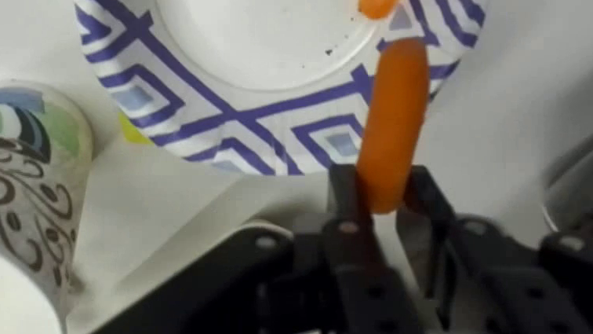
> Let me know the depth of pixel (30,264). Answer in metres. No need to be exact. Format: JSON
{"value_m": 0.17}
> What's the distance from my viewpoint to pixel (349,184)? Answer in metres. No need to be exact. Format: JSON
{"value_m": 0.15}
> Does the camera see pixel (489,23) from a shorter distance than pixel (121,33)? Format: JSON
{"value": false}
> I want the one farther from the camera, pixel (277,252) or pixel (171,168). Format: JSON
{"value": "pixel (171,168)"}
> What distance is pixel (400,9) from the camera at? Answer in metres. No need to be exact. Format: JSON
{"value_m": 0.24}
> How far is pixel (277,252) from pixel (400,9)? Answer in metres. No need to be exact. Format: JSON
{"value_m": 0.16}
